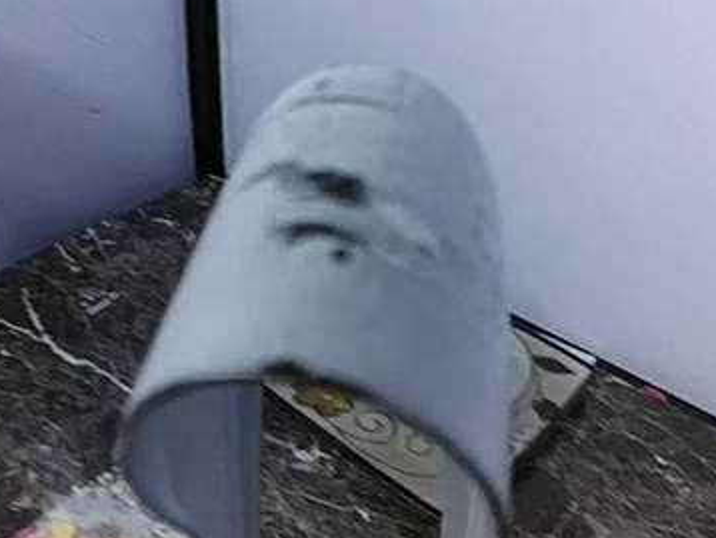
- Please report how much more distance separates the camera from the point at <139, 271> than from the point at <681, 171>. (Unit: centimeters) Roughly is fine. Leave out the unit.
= 17
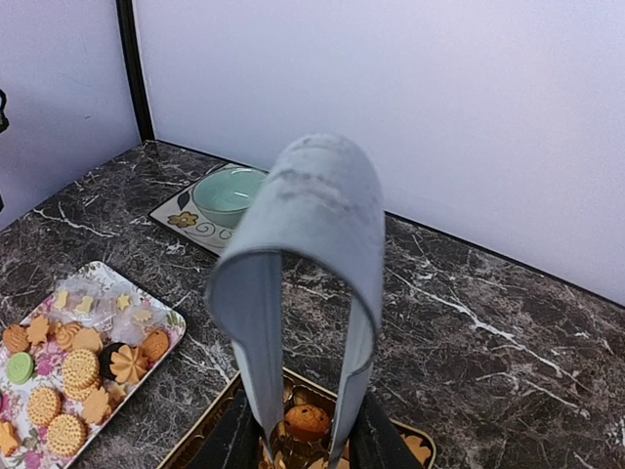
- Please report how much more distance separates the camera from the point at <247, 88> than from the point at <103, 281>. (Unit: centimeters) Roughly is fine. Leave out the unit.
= 18
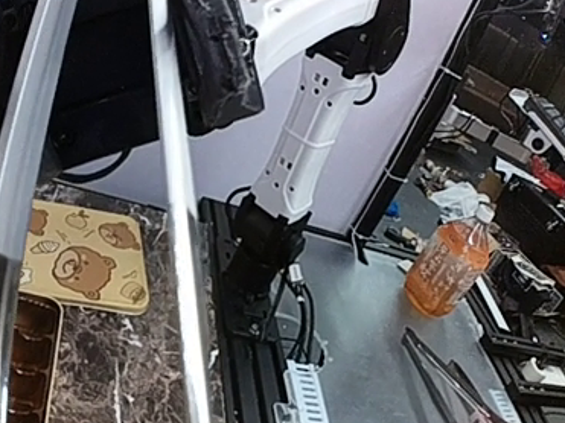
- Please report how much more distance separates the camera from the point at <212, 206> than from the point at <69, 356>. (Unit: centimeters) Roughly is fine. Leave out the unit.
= 38
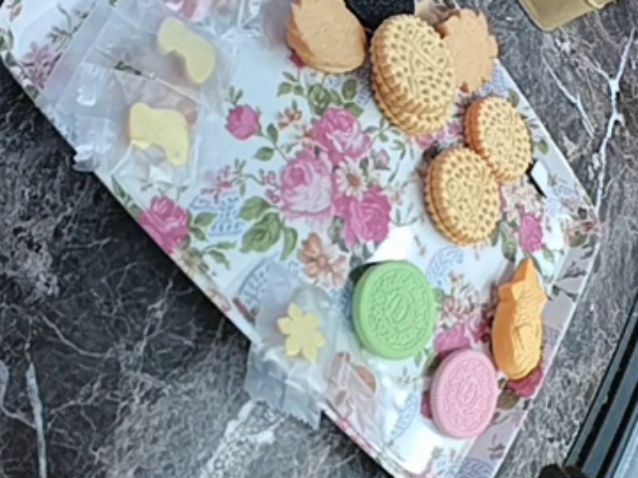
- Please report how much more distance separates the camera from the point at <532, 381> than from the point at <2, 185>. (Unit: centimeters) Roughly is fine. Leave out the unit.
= 11
